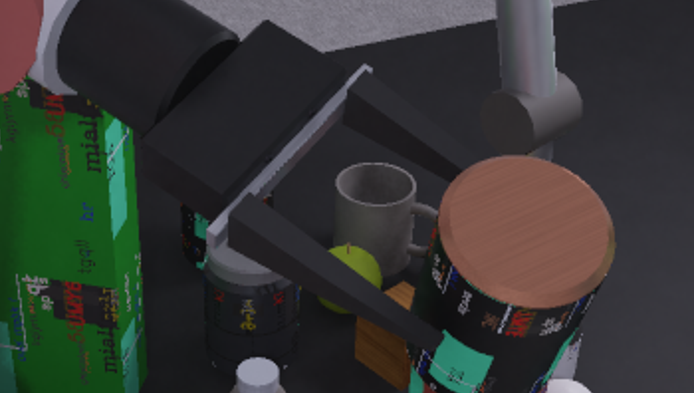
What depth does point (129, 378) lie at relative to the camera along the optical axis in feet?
3.18

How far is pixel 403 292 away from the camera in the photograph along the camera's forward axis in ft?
3.40

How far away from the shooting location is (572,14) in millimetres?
1636

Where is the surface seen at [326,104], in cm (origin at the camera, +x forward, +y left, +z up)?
(60.0, 1.0, 4.5)

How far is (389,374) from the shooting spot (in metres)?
1.02

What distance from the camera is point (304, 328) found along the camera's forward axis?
3.534ft

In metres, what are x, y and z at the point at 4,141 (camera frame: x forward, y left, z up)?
(0.852, 0.238, 0.038)

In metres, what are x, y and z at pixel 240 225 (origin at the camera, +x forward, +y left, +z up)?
(0.552, 0.047, -0.013)

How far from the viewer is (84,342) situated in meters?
0.94

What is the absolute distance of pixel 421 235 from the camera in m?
1.20

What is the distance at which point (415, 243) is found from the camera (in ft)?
3.91

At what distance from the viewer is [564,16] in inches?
64.16
